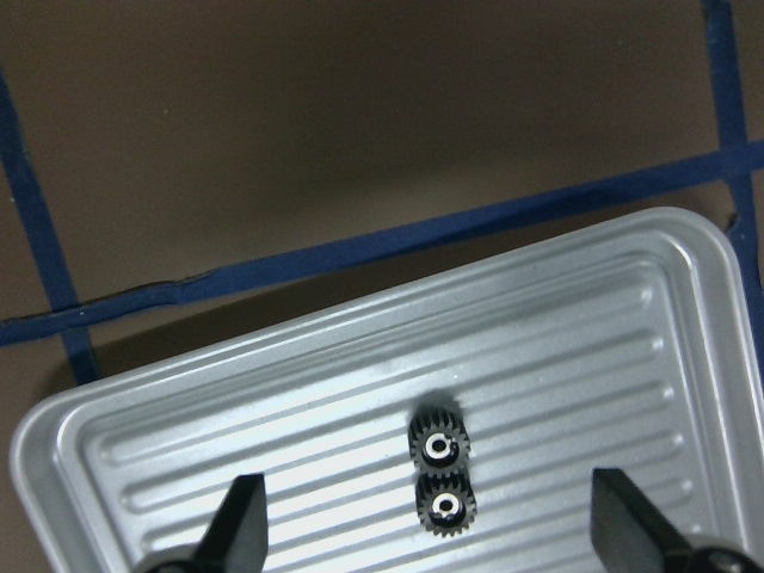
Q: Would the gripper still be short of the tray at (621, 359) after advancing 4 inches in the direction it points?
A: No.
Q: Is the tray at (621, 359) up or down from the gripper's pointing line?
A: Up.
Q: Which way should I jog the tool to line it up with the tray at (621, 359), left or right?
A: right
